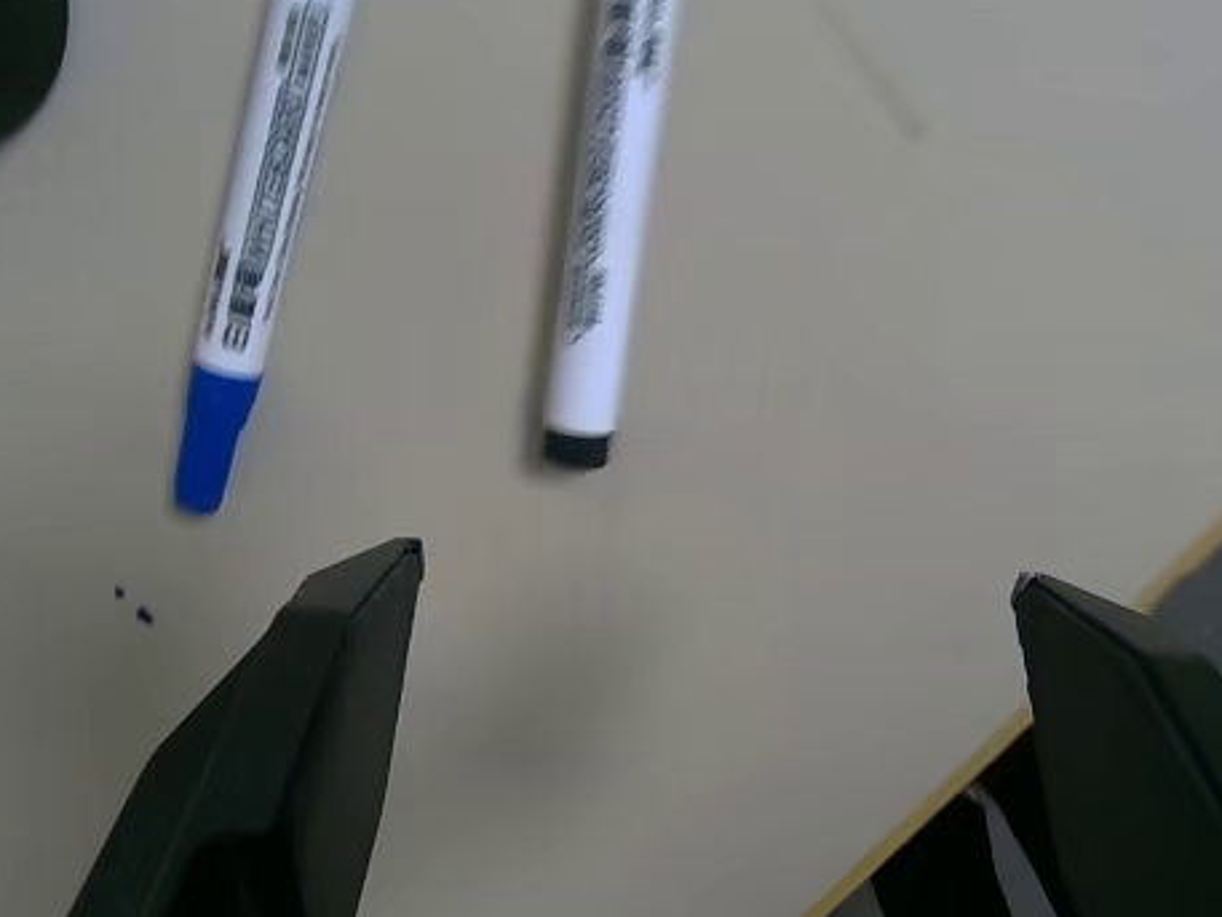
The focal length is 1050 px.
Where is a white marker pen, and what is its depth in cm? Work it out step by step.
Position in the image: (613, 204)
Opposite edges: (578, 175), (649, 185)
Size in the image = sqrt((649 - 578)^2 + (185 - 175)^2) = 72 px
True size ≈ 1.3 cm
Depth = focal length * true size / size in the image = 1050 * 1.3 / 72 = 19.0 cm
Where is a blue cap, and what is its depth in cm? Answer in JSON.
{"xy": [220, 402], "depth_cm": 21.7}
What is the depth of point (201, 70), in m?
0.204
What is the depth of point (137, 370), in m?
0.225
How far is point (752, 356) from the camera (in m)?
0.215
